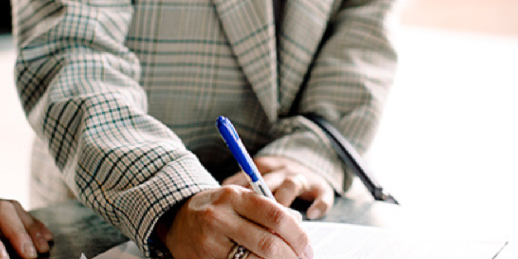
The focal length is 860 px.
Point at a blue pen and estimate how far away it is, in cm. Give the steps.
Pixel: (242, 156)
Edges: (218, 117), (273, 200)
Size in pixels = √((273 - 218)² + (200 - 117)²) = 100 px
Physical size ≈ 8.5 cm
Distance from the camera = focal length · physical size / size in pixels = 860 · 8.5 / 100 = 73.1 cm
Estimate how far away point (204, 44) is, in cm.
104.8
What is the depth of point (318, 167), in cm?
100.9
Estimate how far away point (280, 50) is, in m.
1.106
